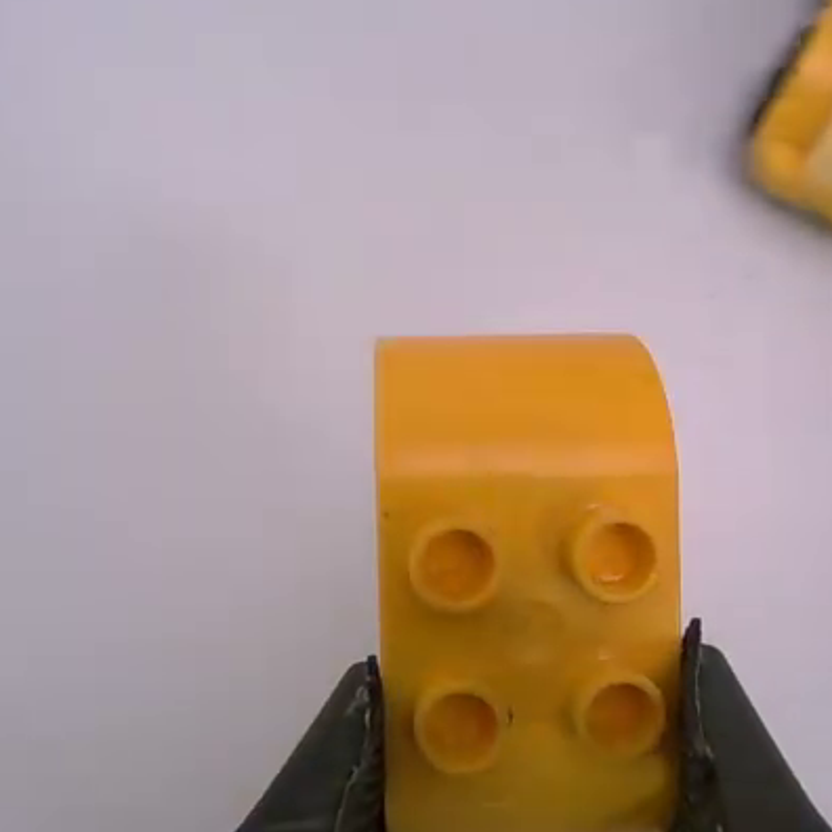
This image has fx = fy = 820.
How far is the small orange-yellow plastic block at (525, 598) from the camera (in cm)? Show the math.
True size ~ 3.0 cm
Edges: (382, 602), (680, 595)
Size in the image = sqrt((680 - 382)**2 + (602 - 595)**2) = 298 px
Depth = focal length * true size / size in the image = 820 * 3.0 / 298 = 8.3 cm
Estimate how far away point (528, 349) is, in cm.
9.6
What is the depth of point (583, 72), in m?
0.209
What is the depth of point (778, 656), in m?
0.184
